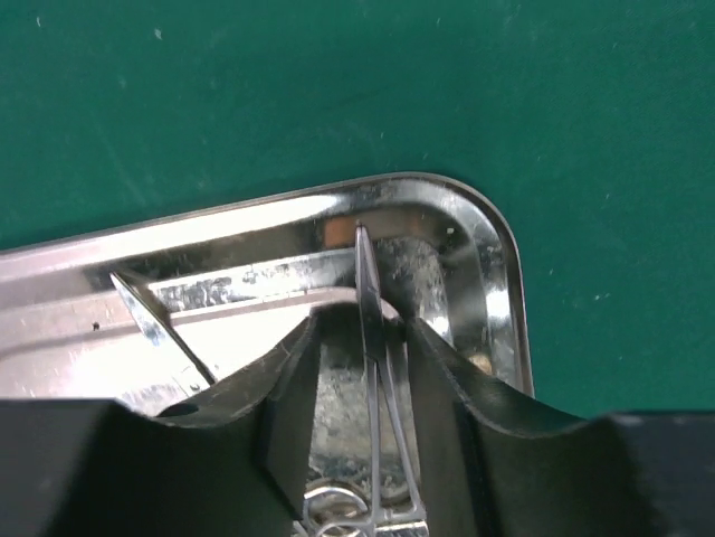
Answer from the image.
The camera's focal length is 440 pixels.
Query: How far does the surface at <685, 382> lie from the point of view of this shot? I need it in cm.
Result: 15.4
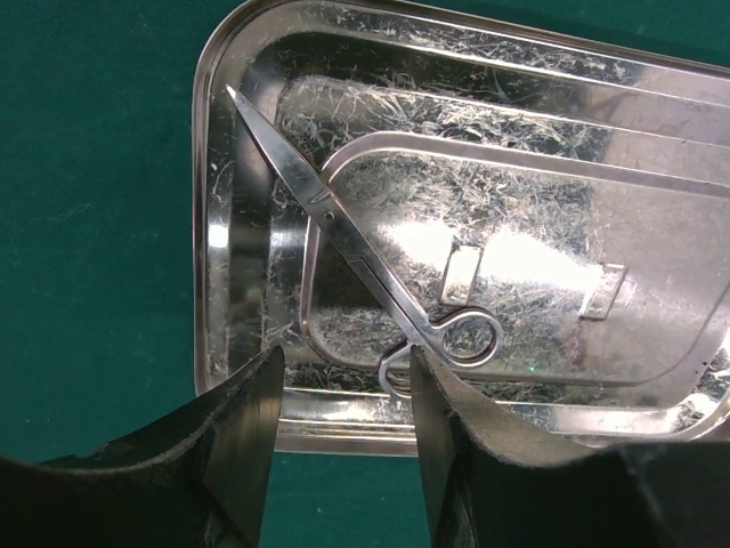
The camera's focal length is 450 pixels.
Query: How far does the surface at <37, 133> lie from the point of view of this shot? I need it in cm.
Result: 13.2
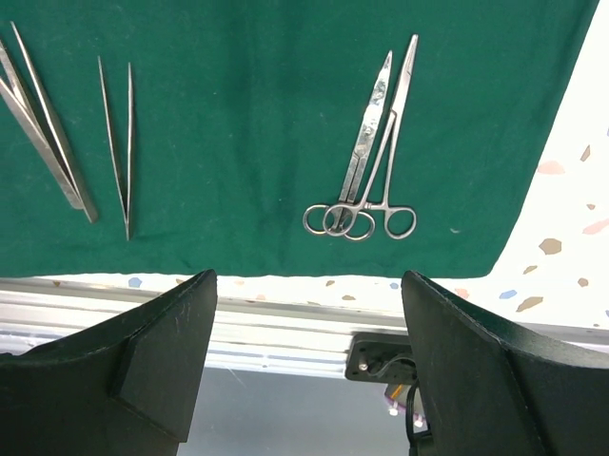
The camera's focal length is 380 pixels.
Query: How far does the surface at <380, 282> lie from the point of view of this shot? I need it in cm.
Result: 32.5
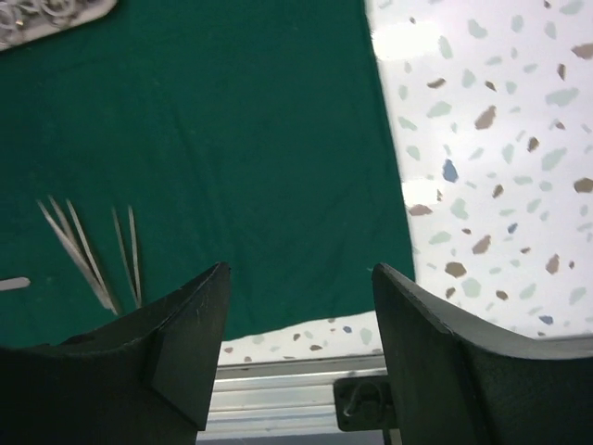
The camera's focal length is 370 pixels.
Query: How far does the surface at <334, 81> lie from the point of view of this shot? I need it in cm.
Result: 31.0
